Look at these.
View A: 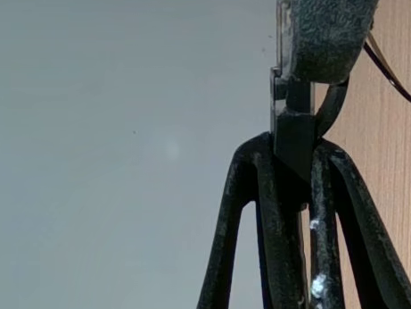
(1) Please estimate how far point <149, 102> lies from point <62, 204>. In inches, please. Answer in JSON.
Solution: {"answer_in": 4.8}
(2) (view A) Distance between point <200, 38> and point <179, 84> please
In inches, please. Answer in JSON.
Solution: {"answer_in": 2.1}
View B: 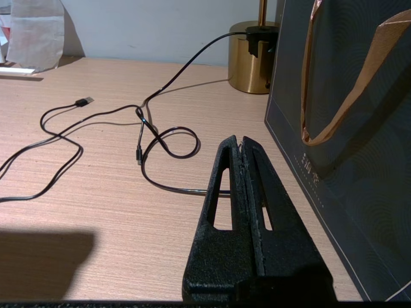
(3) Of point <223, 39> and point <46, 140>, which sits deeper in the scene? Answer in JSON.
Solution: {"answer": "point <223, 39>"}
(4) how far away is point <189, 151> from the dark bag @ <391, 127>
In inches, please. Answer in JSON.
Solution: {"answer_in": 10.8}
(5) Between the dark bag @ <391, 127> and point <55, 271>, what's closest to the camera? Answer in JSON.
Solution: {"answer": "dark bag @ <391, 127>"}
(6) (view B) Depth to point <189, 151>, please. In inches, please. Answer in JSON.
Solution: {"answer_in": 16.6}
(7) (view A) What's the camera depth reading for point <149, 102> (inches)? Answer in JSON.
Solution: {"answer_in": 20.7}
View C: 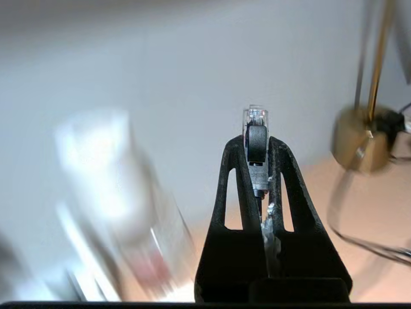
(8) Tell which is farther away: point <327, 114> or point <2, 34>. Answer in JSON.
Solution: {"answer": "point <327, 114>"}
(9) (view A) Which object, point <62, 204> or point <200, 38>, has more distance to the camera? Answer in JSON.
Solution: {"answer": "point <200, 38>"}
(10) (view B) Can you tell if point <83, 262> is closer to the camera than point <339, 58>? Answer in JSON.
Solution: {"answer": false}
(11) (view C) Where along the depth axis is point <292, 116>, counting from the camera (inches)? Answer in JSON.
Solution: {"answer_in": 21.0}
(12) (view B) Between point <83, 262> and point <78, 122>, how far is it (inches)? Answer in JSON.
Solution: {"answer_in": 10.1}
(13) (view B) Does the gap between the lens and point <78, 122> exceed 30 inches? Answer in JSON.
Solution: {"answer": false}
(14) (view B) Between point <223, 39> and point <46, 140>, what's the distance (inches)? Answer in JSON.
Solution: {"answer_in": 15.5}
